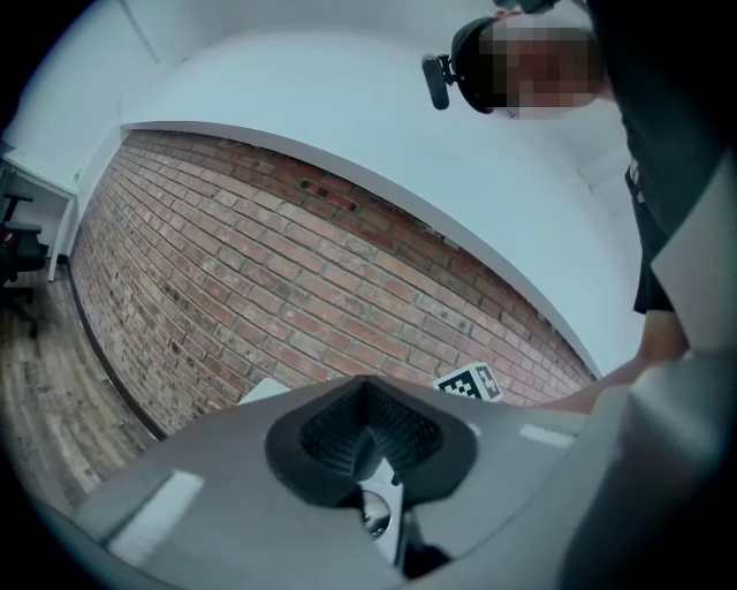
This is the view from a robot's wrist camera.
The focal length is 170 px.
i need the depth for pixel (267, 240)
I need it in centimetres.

Seen from the camera, pixel (267, 240) lies at a depth of 50.0 cm.

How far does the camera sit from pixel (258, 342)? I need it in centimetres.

The z-distance from the camera to pixel (258, 342) is 47.8 cm.

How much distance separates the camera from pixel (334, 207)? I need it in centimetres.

From where the picture was taken, pixel (334, 207) is about 53.3 cm away.

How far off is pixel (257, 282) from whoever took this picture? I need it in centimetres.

The distance from the camera to pixel (257, 282) comes out to 48.9 cm.

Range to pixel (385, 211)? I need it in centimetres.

The camera sees pixel (385, 211) at a depth of 55.4 cm.

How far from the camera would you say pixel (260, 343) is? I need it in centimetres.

The range from the camera to pixel (260, 343) is 47.9 cm.

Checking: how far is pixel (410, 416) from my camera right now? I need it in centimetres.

The camera depth at pixel (410, 416) is 6.8 cm.

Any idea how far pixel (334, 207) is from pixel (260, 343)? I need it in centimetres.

In the real scene, pixel (334, 207) and pixel (260, 343) are separated by 49.3 cm, point to point.

